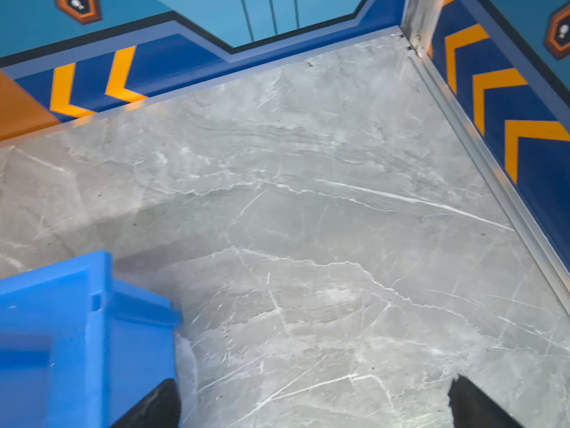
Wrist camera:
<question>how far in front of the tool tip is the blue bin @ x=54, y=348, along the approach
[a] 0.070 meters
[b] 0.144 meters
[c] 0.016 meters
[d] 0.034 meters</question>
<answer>b</answer>
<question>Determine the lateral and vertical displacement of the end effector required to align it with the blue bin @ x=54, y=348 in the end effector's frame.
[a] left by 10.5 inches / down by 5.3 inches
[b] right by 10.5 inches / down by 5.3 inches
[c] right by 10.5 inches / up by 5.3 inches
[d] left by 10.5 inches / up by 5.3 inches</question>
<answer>a</answer>
